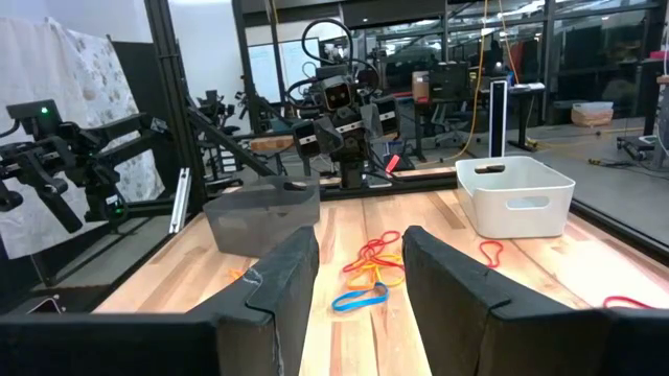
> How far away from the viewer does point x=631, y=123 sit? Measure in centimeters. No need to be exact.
Close to 339 centimeters.
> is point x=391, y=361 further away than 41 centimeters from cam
nope
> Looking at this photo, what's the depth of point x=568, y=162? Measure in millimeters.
The depth is 3310 millimeters.
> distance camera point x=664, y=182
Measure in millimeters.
That's 2728 millimeters.
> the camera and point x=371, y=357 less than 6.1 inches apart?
nope
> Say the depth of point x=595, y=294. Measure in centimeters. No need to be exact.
About 37 centimeters from the camera.
